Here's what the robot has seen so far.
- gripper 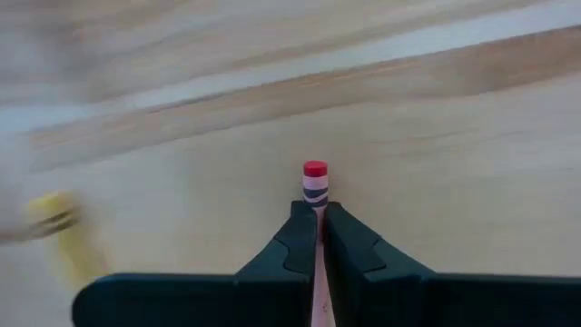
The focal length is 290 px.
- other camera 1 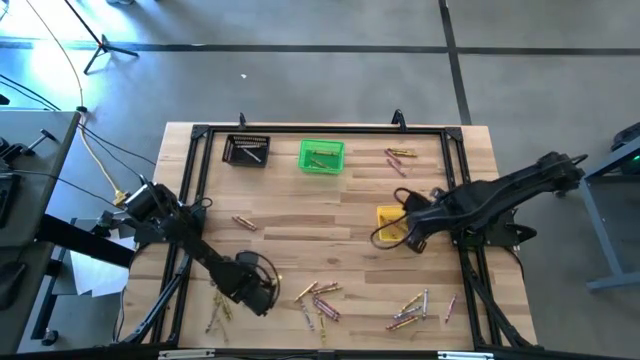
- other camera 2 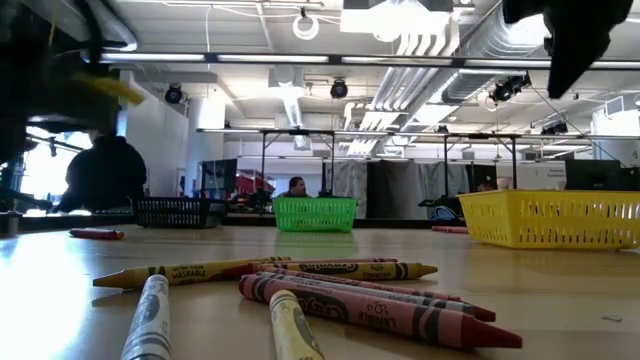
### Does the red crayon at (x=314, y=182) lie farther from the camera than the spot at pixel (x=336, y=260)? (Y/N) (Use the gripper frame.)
Y

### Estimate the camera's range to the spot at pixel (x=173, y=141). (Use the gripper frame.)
about 10.8 centimeters

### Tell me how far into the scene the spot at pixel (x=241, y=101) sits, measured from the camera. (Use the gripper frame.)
about 10.2 centimeters

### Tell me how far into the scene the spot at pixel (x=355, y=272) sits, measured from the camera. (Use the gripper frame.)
about 6.3 centimeters

